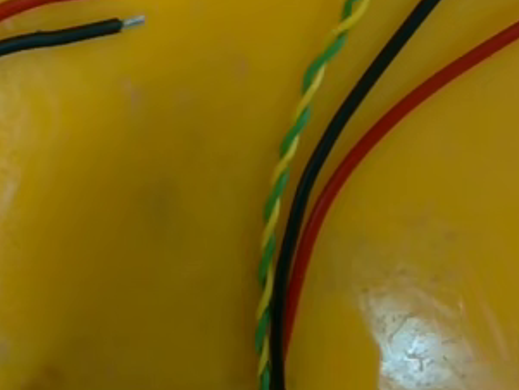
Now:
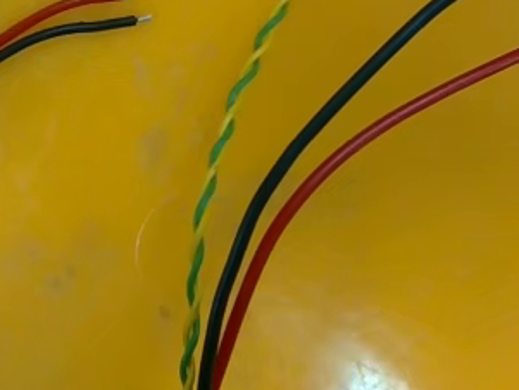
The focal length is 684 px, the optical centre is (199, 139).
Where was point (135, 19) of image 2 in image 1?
[119, 24]
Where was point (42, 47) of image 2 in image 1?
out of view
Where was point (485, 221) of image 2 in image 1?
out of view
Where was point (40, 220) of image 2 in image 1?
[6, 310]
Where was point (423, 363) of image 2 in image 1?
out of view
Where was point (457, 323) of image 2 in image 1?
out of view
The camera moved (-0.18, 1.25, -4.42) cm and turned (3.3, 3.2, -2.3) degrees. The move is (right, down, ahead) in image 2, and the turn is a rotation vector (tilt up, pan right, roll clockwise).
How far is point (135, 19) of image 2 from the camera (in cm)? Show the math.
Same point in image 1: (119, 24)
Lens distortion: small
With the camera's turn undone = (119, 24) rotated by (-3.3, -3.2, 2.3) degrees = (85, 60)
Parallax in x = 85 − 135 = -50 px
Pixels from centre = 85 − 199 = -114 px
Depth = (focal length × move right − pixels from centre × move ahead) ÷ parallax = (684 × (-0.18) − (-114) × (-4.42)) ÷ (-50) = (-123.12 − 503.88) ÷ (-50) = -627 ÷ (-50) = 12.5 cm
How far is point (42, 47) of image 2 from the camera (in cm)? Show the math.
Same point in image 1: out of view, so can't triangulate
Estimated depth ≈ 12.8 cm
